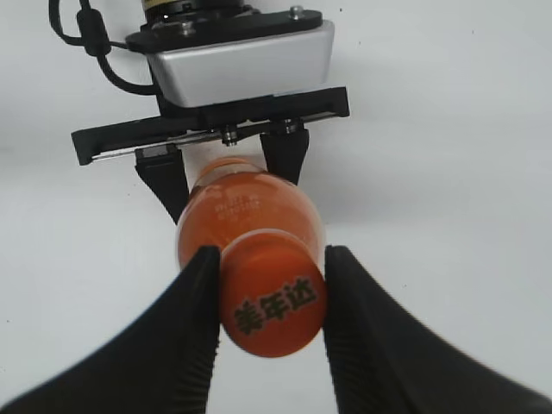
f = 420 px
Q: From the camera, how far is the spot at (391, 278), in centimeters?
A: 37.6 centimeters.
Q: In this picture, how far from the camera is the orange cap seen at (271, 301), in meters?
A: 0.108 meters.
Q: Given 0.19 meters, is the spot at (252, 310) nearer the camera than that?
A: Yes.
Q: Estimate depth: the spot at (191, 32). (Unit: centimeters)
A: 16.3 centimeters.
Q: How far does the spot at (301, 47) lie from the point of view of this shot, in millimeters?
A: 168 millimeters.
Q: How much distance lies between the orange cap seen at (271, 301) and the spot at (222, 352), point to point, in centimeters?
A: 27.4 centimeters.
